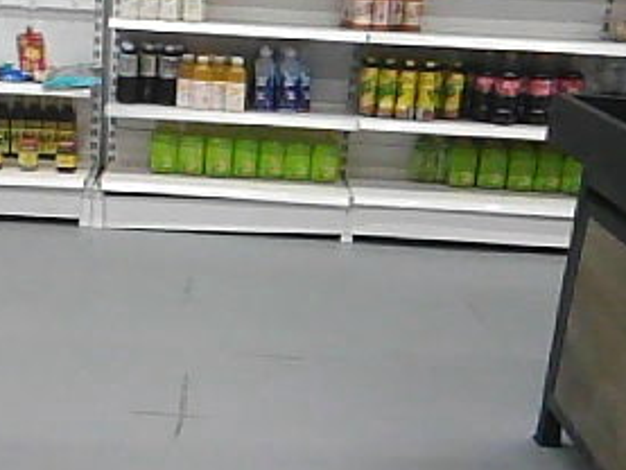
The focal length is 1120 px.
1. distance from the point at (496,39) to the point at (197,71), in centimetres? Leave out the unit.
103.1
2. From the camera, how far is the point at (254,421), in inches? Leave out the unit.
97.5
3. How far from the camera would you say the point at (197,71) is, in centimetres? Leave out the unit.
390.4
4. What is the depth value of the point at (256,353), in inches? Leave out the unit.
113.2
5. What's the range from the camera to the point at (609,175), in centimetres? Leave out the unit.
200.1
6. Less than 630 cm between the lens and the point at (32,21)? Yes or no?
Yes
